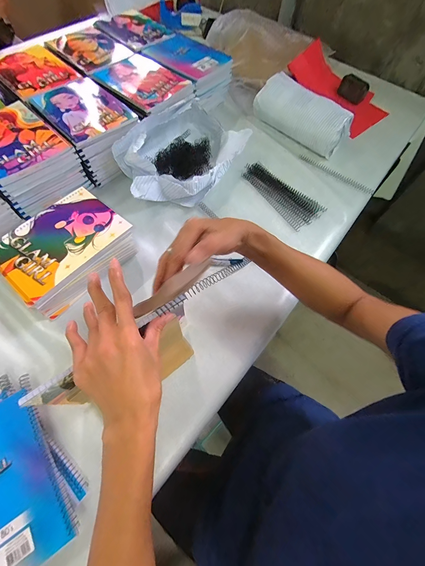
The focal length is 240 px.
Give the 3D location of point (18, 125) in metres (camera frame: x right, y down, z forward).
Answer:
(-0.395, -0.322, 0.491)

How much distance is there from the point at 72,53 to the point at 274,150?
23.41 inches

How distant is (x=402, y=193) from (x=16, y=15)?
200.8cm

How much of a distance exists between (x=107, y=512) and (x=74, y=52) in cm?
95.7

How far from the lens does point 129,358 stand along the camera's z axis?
22.6 cm

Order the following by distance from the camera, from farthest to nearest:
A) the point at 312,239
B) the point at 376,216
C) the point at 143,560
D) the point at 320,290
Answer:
the point at 376,216, the point at 312,239, the point at 320,290, the point at 143,560

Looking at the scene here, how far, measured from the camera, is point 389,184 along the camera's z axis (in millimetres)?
1140

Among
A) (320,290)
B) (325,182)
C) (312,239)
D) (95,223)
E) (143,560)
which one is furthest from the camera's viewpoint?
(325,182)

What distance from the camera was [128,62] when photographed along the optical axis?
61.1cm

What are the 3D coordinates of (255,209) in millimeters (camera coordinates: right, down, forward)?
(100, -171, 562)

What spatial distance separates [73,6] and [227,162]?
1.24 meters

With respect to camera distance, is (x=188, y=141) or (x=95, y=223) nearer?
(x=95, y=223)

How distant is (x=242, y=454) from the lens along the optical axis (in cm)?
48.7

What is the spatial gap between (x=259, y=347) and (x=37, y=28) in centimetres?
176.2

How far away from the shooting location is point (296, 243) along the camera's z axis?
1.726 ft

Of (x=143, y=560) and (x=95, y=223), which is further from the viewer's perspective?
(x=95, y=223)

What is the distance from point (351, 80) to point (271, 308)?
0.83 metres

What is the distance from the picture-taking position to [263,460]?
36.3 centimetres

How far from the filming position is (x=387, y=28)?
2.552ft

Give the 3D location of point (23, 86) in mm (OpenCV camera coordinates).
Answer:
(-436, -453, 554)

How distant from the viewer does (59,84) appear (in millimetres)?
564

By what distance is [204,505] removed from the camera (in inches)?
18.40

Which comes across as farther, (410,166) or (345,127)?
(410,166)
